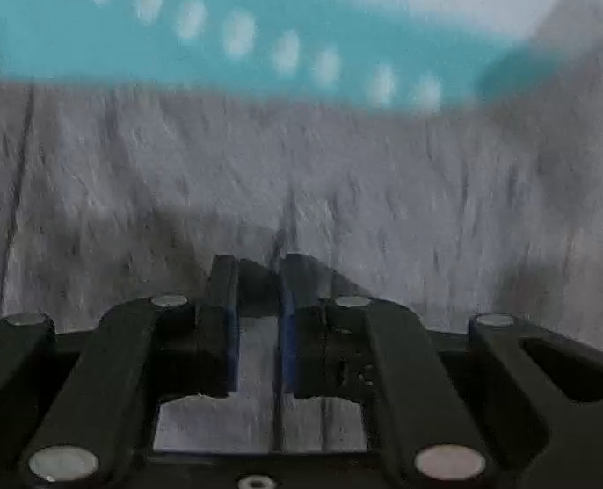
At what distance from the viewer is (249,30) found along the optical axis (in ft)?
0.755

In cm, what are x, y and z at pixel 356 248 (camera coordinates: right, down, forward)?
(1.4, 0.1, 16.4)

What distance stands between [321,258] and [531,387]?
0.294 ft

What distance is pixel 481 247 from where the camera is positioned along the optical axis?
0.554ft

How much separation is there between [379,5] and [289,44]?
4.1 centimetres

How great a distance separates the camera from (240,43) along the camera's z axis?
228mm

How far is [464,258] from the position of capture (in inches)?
6.60

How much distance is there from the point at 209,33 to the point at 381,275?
11.7 cm

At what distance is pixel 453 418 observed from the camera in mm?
72

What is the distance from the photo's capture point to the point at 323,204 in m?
0.166

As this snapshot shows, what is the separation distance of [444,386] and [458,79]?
181 mm

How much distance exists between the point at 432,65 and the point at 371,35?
0.085 ft

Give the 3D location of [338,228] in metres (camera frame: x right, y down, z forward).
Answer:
(0.009, -0.004, 0.165)

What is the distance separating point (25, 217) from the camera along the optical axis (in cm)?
15.6

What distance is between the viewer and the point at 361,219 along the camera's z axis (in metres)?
0.166

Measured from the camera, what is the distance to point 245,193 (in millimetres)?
164

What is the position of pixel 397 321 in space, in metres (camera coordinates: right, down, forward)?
(0.015, 0.012, 0.100)
